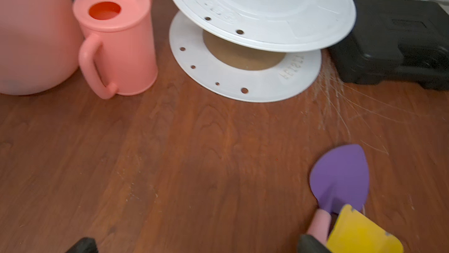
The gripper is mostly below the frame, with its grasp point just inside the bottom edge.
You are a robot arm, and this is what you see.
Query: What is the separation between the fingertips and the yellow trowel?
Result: 0.253 meters from the fingertips.
